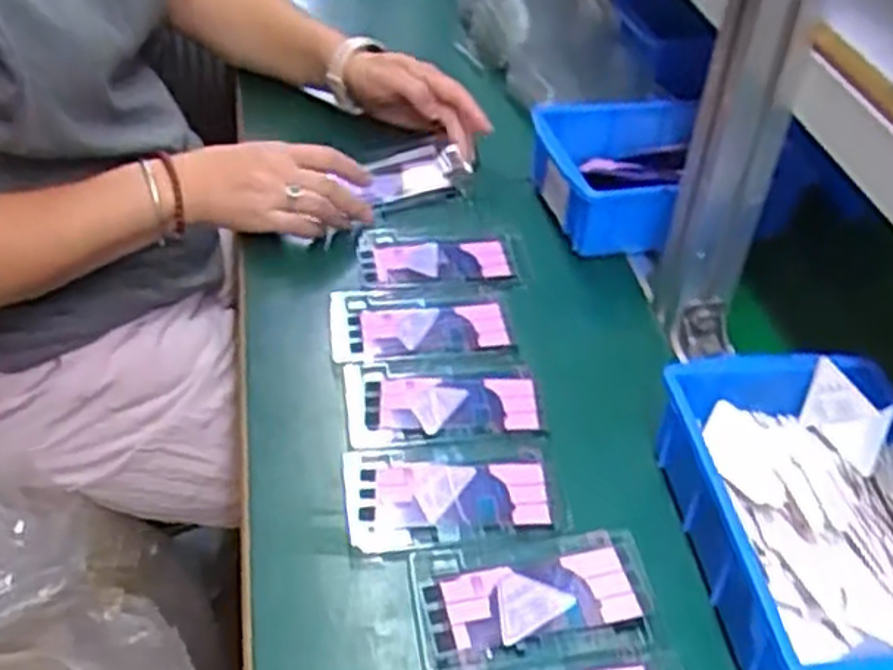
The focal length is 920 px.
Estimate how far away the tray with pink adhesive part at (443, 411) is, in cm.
59.1
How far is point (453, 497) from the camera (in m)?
0.535
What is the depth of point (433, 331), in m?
0.645
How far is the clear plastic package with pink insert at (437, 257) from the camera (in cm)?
70.2
